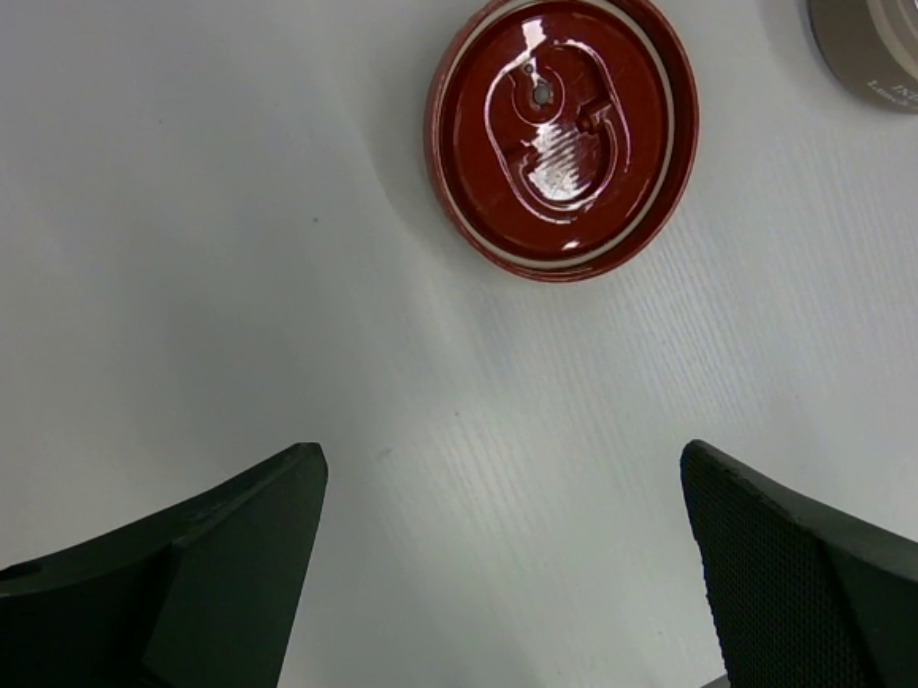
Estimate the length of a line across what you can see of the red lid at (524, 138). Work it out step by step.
Real size ≈ 11.5 cm
Edges: (427, 138), (696, 138)
Size in pixels = 696 - 427 = 269 px
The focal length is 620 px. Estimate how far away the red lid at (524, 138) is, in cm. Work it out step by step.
Depth = focal length × real size / size in pixels = 620 × 11.5 / 269 = 26.5 cm
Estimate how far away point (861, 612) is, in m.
0.074
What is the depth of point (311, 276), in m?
0.266
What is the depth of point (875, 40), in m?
0.263
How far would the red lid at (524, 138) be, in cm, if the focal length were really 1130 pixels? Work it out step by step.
Depth = focal length × real size / size in pixels = 1130 × 11.5 / 269 = 48.3 cm
